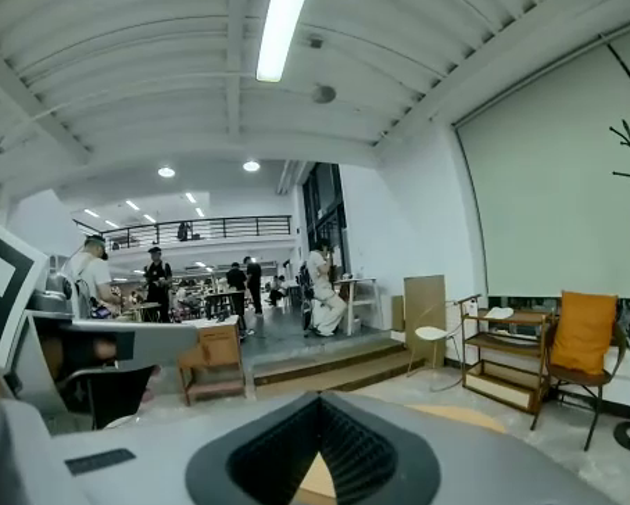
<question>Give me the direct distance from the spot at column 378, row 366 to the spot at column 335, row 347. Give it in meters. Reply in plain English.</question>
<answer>About 0.61 m apart.</answer>
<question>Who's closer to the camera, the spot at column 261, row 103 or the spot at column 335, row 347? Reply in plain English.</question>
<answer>It's the spot at column 261, row 103.</answer>
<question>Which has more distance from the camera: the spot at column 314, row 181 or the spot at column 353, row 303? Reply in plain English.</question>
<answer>The more distant is the spot at column 314, row 181.</answer>
